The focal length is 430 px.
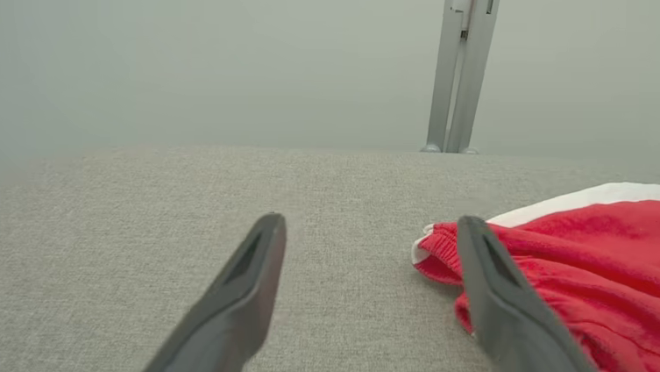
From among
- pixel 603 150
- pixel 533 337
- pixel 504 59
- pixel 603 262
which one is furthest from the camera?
pixel 603 150

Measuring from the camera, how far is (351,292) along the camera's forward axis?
26.3cm

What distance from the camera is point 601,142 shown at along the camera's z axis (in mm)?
747

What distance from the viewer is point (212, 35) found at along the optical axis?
0.703 metres

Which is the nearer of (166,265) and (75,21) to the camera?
(166,265)

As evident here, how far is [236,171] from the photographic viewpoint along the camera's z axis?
405 mm

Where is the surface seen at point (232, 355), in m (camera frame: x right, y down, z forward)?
(-0.017, 0.029, 0.073)

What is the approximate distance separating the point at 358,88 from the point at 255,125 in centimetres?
19.7

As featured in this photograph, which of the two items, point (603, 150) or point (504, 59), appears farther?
point (603, 150)

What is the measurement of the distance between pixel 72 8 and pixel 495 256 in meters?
0.798

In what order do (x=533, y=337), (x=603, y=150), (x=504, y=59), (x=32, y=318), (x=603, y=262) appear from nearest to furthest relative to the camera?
(x=533, y=337) → (x=603, y=262) → (x=32, y=318) → (x=504, y=59) → (x=603, y=150)

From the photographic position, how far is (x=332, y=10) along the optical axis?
2.214 ft

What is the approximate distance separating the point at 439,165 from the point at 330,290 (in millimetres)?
212

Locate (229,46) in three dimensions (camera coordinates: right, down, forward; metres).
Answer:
(-0.161, -0.225, 0.712)

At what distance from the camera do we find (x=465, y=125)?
749mm

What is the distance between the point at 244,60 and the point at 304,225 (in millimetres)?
477

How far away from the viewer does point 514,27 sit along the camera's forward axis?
66.0cm

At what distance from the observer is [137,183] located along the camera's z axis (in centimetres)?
38.8

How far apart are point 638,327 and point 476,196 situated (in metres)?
0.180

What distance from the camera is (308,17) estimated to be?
0.681 m

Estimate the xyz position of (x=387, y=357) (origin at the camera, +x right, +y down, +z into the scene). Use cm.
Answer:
(3.1, 9.2, 22.3)

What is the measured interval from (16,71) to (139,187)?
1.816ft

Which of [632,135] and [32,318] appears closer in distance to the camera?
[32,318]
